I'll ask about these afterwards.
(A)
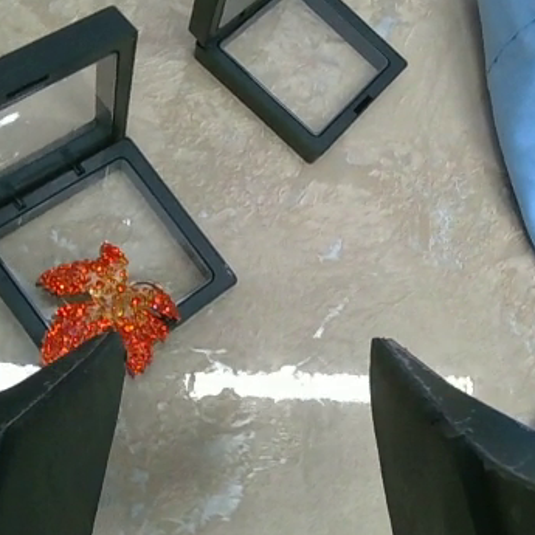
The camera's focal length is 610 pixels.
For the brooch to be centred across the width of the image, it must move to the right.
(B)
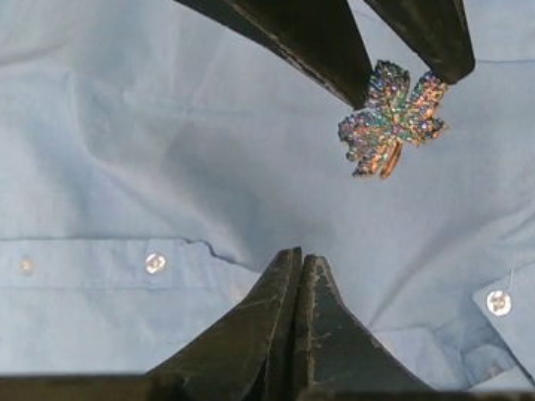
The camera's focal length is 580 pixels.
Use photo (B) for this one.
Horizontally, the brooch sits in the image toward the right.
